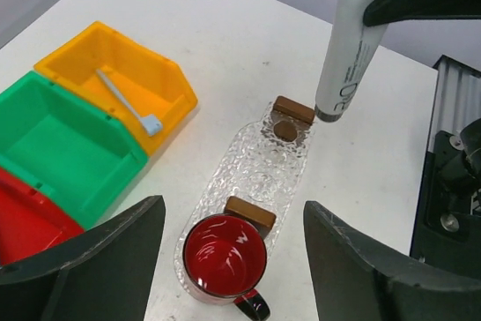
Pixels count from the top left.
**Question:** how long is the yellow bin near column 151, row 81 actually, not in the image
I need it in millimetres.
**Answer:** 183 mm

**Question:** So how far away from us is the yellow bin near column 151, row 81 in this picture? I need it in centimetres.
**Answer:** 53.0 cm

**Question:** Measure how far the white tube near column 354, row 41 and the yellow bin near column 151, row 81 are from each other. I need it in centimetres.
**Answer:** 37.5 cm

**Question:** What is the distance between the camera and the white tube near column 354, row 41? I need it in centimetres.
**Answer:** 22.6 cm

